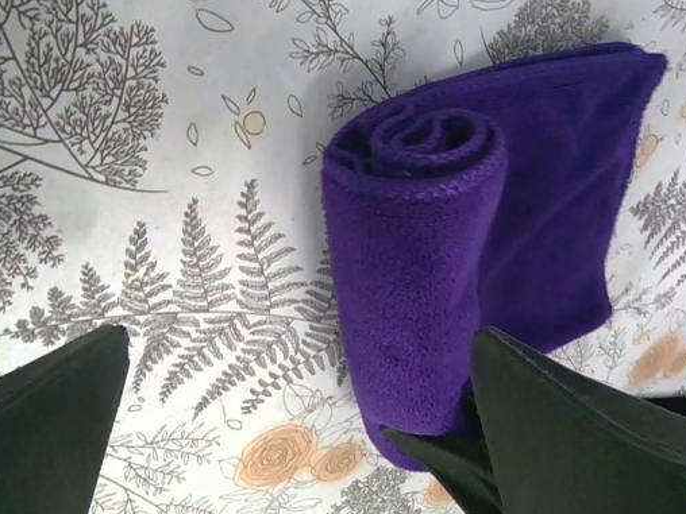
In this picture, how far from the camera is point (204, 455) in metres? Roughly 0.241 metres
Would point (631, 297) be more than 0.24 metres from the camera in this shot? Yes
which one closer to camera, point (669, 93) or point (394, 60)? Point (394, 60)
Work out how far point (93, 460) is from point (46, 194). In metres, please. Roughly 0.075 metres
